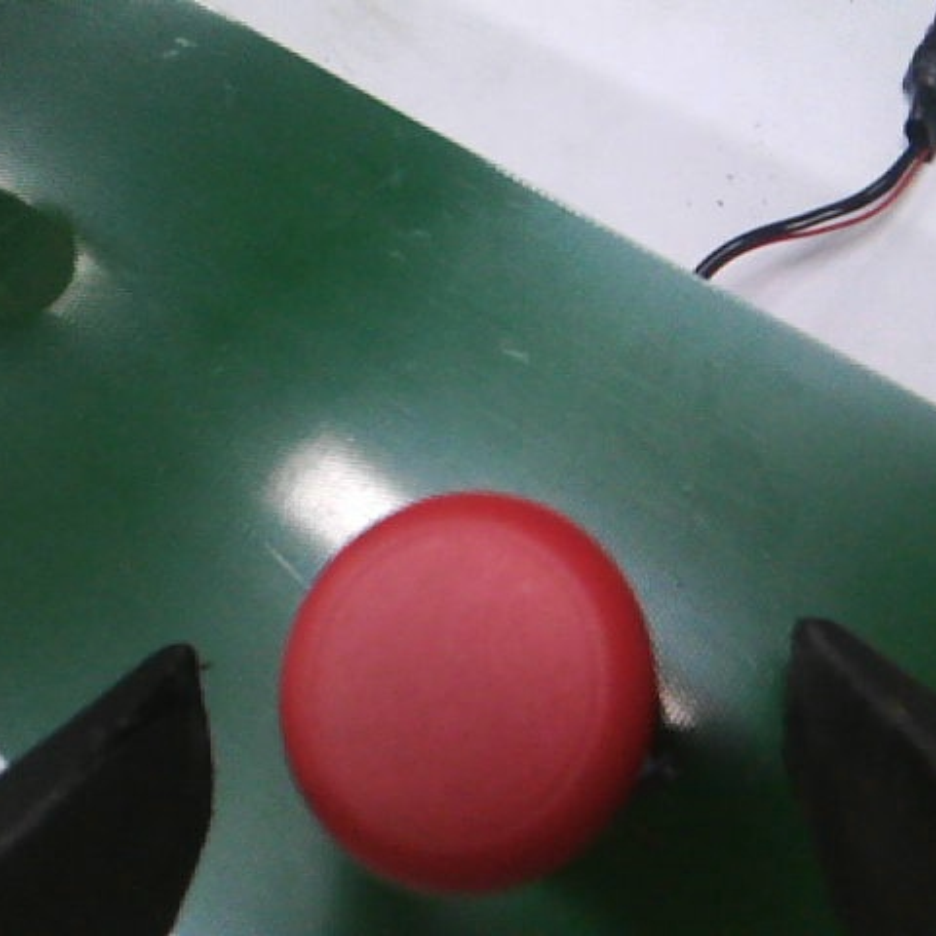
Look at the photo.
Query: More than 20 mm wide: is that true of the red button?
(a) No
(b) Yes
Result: b
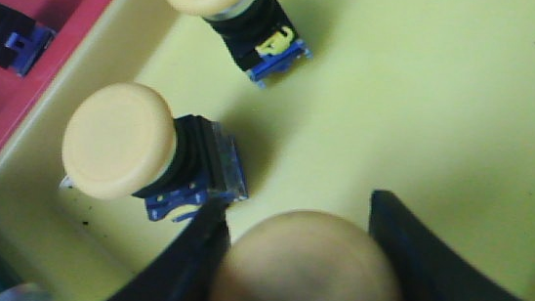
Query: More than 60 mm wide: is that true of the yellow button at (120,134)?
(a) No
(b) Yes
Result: a
